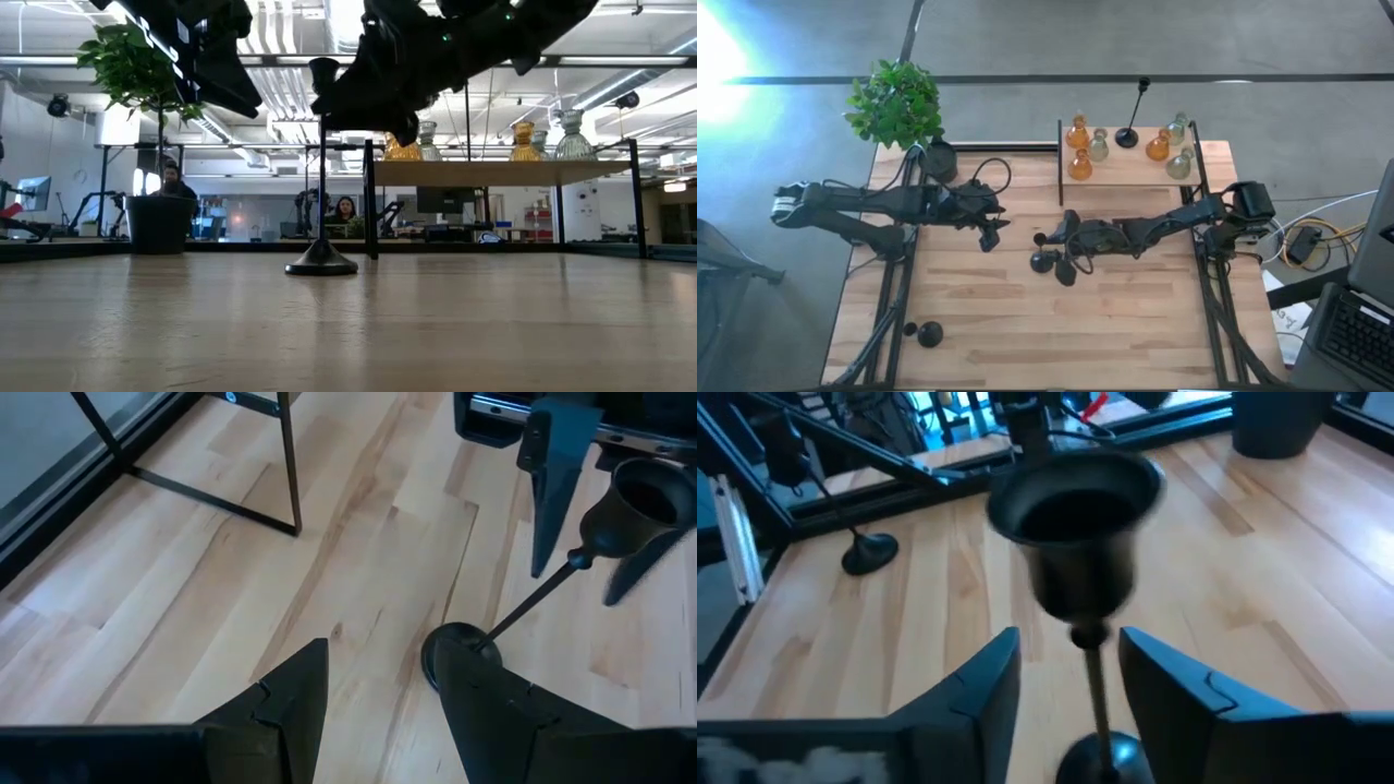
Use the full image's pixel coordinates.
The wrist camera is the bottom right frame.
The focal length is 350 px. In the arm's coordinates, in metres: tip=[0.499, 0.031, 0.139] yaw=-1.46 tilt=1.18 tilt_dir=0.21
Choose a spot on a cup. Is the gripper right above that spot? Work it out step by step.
Cup: at (1076, 512)
Spot straight below the gripper: (1077, 645)
Gap right in the image ≈ 0.008 m
Gap up in the image ≈ -0.002 m
Image right, in the arm's axes = (cos(yaw), sin(yaw)) = (cos(-1.46), sin(-1.46)) = (0.111, -0.994)
Image up, in the arm's axes = (-sin(yaw), cos(yaw)) = (0.994, 0.111)
Move = gap right · image right + gap up · image up = 0.008 · (0.111, -0.994) + (-0.002) · (0.994, 0.111) = (-0.001, -0.008) m
New position = tip + move = (0.499, 0.031) + (-0.001, -0.008) = (0.498, 0.023) m
Distance to move = √((-0.001)² + (-0.008)²) = 0.008 m
Lined up (within 0.02 m)? 0.008 < 0.02, so yes
